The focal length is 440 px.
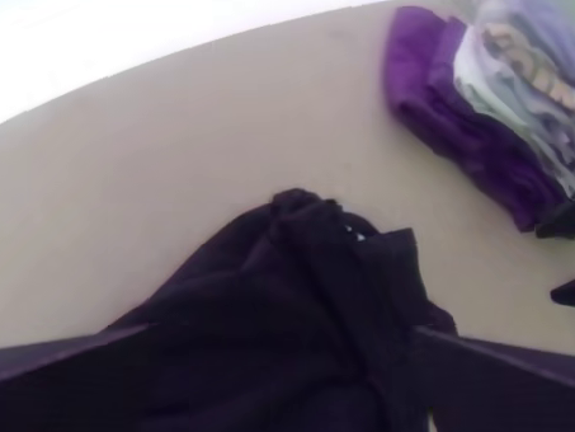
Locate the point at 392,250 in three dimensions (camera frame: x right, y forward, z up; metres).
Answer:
(0.072, 0.292, -0.024)

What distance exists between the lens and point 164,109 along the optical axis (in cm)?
35.5

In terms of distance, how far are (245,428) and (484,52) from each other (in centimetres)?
41.4

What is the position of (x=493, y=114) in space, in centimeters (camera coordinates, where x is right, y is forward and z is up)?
(21.5, 41.4, 10.7)

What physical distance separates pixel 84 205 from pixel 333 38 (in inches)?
13.22

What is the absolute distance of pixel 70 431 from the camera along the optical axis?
0.217 ft

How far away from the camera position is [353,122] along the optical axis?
1.415 ft

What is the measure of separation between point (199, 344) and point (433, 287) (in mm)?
226

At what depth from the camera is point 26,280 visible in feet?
0.851

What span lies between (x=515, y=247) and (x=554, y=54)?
22.1 cm

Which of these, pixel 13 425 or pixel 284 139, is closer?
pixel 13 425

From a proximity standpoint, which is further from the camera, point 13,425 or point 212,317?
point 212,317

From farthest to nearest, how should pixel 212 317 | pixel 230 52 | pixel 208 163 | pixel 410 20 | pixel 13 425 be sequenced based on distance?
1. pixel 410 20
2. pixel 230 52
3. pixel 208 163
4. pixel 212 317
5. pixel 13 425

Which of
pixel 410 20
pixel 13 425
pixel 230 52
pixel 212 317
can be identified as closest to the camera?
pixel 13 425

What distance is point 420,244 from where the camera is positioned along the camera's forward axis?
1.310ft

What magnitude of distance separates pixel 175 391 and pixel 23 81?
367 millimetres

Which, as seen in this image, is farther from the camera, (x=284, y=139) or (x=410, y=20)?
(x=410, y=20)

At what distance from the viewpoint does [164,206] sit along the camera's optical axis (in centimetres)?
32.1

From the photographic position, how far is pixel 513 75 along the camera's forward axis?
0.388 metres

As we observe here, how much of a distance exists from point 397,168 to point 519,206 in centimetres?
16.4

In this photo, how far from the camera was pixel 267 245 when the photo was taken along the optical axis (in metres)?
0.294

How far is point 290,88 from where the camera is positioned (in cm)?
41.8

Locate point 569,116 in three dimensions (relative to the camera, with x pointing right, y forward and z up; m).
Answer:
(0.302, 0.391, 0.109)
